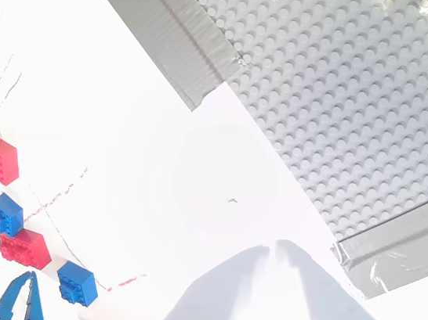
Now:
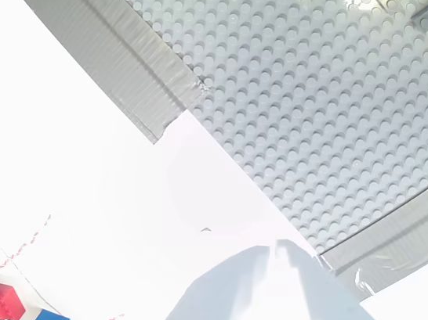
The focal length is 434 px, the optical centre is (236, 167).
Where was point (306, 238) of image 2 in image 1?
[327, 223]
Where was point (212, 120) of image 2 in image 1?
[247, 95]
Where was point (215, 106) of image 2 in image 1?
[251, 81]
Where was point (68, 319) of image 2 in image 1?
[91, 273]
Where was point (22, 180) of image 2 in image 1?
[64, 132]
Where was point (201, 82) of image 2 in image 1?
[240, 57]
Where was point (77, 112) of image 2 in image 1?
[123, 73]
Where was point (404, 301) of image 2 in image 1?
[414, 304]
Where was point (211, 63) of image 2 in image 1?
[250, 41]
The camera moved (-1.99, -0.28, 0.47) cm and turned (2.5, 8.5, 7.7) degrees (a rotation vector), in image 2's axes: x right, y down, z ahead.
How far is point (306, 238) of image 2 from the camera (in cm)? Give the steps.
In image 1: (327, 223)
Lens distortion: small
Corrected for the turn = (327, 223) rotated by (-2.5, -8.5, -7.7) degrees = (270, 233)
Shift in x = 270 - 306 = -36 px
Pixels from centre = 270 - 236 = 34 px
Depth = (focal length · move right - pixels from centre · move ahead) / shift = (434 · (-1.99) - 34 · 0.47) / (-36) = (-863.66 - 15.98) / (-36) = -879.64 / (-36) = 24.4 cm
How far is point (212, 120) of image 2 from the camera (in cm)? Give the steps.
In image 1: (247, 95)
Lens distortion: small
Corrected for the turn = (247, 95) rotated by (-2.5, -8.5, -7.7) degrees = (174, 117)
Shift in x = 174 - 212 = -38 px
Pixels from centre = 174 - 236 = -62 px
Depth = (focal length · move right - pixels from centre · move ahead) / shift = (434 · (-1.99) - (-62) · 0.47) / (-38) = (-863.66 - (-29.14)) / (-38) = -834.52 / (-38) = 22.0 cm
